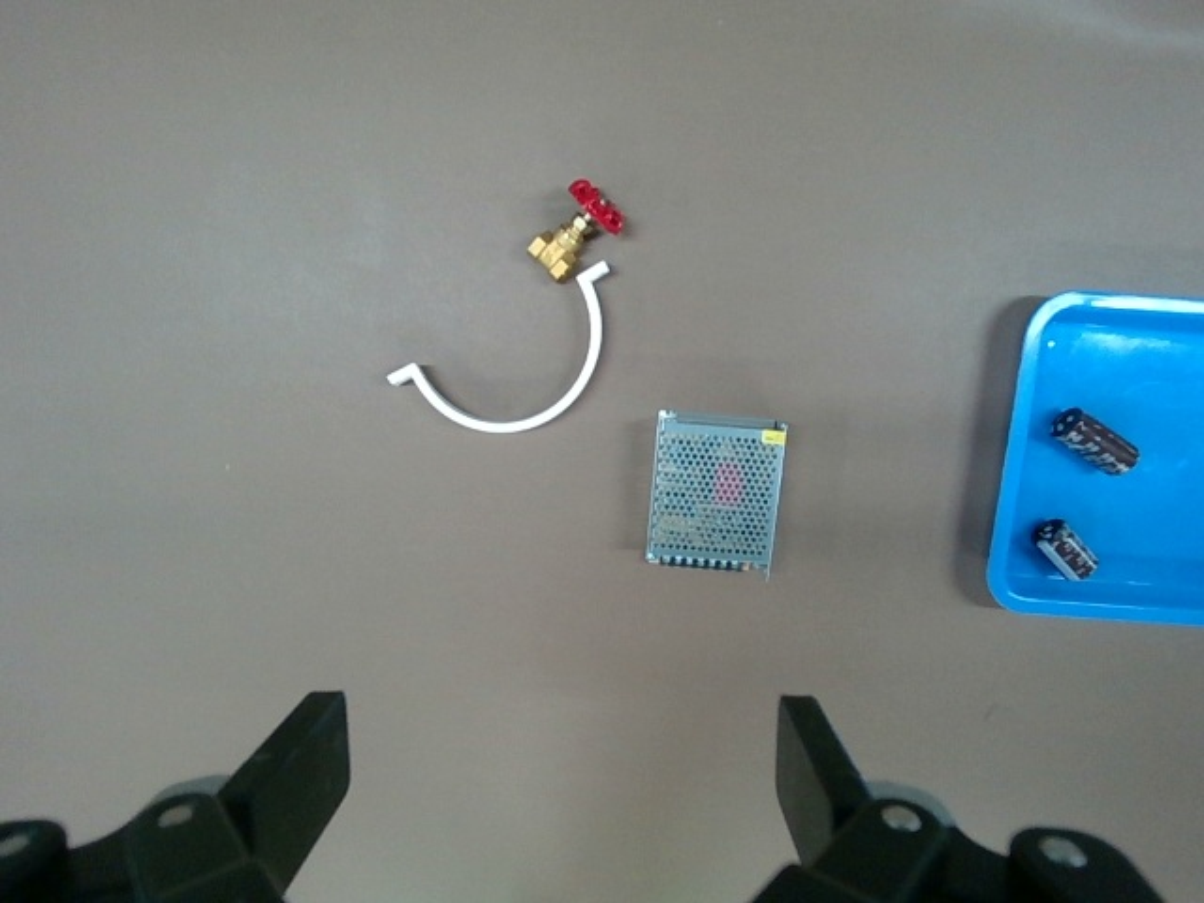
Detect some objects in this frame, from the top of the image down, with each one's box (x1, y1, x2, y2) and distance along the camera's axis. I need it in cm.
1. brass valve: [527, 179, 623, 282]; 56.8 cm
2. white curved handle: [388, 261, 610, 435]; 58.6 cm
3. blue plastic tray: [988, 292, 1204, 625]; 59.6 cm
4. black cylindrical capacitor: [1052, 408, 1138, 476]; 57.9 cm
5. metal power supply: [645, 410, 788, 578]; 58.5 cm
6. black cylindrical capacitor: [1033, 519, 1099, 581]; 59.1 cm

